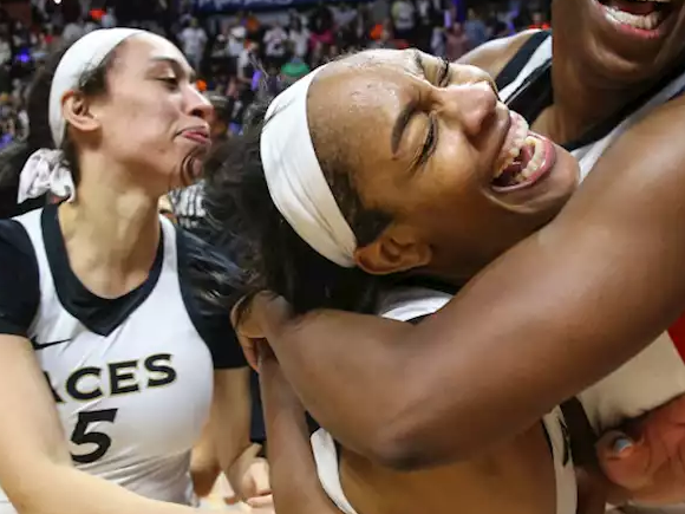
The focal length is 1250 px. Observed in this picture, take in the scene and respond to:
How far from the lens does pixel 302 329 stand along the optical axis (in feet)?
5.03

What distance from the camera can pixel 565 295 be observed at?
1324 millimetres

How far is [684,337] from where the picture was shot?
1.54 meters

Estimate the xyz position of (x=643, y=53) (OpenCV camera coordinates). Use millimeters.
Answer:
(379, -258, 1599)

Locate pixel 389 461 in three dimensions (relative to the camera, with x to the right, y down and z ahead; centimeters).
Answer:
(5, 21, 134)

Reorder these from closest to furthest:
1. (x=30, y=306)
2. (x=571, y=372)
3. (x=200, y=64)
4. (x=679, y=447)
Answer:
(x=571, y=372)
(x=679, y=447)
(x=30, y=306)
(x=200, y=64)

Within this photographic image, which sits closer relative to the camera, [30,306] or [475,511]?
[475,511]

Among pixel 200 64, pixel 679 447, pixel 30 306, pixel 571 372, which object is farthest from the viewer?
pixel 200 64

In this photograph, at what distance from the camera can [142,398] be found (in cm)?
238

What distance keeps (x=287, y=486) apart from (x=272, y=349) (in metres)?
0.18

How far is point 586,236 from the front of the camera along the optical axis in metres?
1.36

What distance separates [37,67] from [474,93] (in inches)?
63.6

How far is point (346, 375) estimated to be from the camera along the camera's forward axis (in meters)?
1.41

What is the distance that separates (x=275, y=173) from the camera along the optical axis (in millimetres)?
1552

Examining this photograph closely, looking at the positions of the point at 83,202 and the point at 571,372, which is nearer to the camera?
the point at 571,372

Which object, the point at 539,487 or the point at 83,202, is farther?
the point at 83,202

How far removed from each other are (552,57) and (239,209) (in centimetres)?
51

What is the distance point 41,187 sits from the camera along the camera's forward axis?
2.89 m

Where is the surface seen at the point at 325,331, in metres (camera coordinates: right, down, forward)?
(-0.02, 0.09, 1.49)

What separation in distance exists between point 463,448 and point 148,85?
4.68 feet

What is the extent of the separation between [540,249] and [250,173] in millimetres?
450

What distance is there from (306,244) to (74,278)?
34.8 inches

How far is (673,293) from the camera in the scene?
4.49ft
